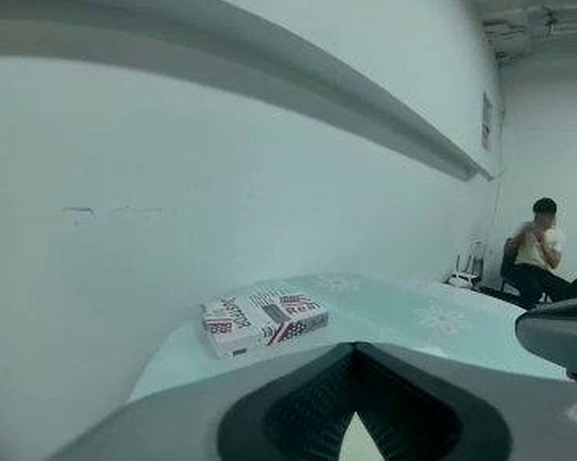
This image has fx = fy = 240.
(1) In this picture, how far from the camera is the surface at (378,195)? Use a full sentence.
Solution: In camera coordinates, the surface at (378,195) has a depth of 1.110 m.
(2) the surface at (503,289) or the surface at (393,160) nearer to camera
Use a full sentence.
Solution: The surface at (503,289) and the surface at (393,160) differ in depth, and the closer of them is the surface at (393,160).
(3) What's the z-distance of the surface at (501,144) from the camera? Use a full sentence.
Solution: The distance from the camera to the surface at (501,144) is 2.002 m.
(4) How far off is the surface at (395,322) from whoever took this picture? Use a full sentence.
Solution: The distance between the lens and the surface at (395,322) is 0.546 m.
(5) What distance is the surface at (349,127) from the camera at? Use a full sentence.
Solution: Relative to the camera, the surface at (349,127) sits at a depth of 0.941 m.
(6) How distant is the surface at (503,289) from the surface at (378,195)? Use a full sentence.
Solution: The 3D distance between the surface at (378,195) and the surface at (503,289) comes to 2.228 m.
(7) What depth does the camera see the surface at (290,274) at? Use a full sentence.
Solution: Measured from the camera, the surface at (290,274) is 0.880 m away.
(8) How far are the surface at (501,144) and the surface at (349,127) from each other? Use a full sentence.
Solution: As the crow flies, the surface at (501,144) to the surface at (349,127) is 2.500 m.
